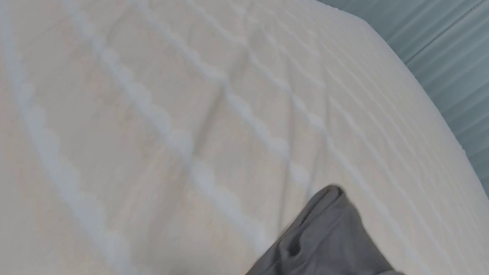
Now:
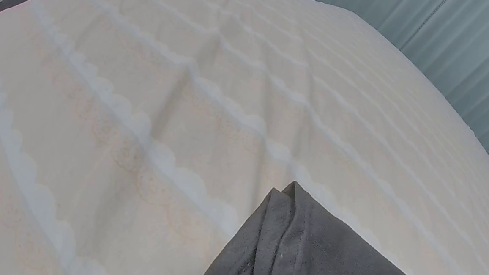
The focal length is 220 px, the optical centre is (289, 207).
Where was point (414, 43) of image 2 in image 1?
[420, 58]
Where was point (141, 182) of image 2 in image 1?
[187, 198]
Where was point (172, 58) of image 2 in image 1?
[206, 70]
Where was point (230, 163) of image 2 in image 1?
[261, 184]
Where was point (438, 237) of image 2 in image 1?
[421, 255]
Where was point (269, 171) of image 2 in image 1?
[291, 193]
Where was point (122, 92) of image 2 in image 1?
[162, 103]
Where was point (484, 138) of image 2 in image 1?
[475, 158]
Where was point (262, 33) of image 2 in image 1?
[285, 46]
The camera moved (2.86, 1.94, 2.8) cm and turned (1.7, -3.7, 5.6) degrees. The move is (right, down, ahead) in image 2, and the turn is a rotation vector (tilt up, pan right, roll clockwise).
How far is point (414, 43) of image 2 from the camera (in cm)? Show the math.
Match in image 1: (420, 58)
Lens distortion: too large to triangulate
Depth ≈ 103.5 cm
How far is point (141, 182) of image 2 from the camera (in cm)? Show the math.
Match in image 1: (187, 198)
Lens distortion: too large to triangulate
Depth ≈ 11.7 cm
